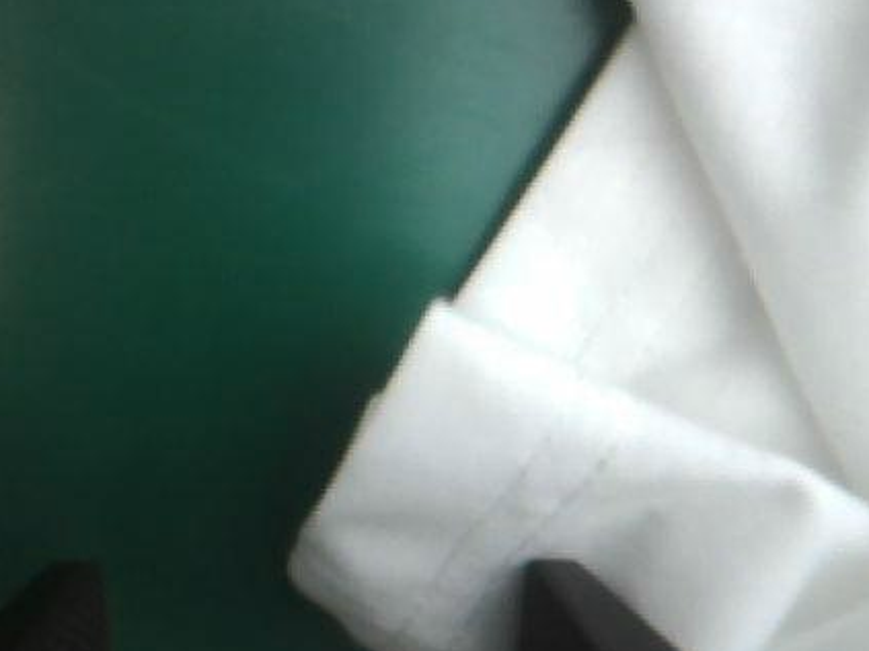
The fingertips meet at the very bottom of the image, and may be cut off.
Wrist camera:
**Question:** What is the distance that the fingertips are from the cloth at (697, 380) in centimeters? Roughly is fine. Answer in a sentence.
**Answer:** Right now, the cloth at (697, 380) is 6 cm from the gripper tips.

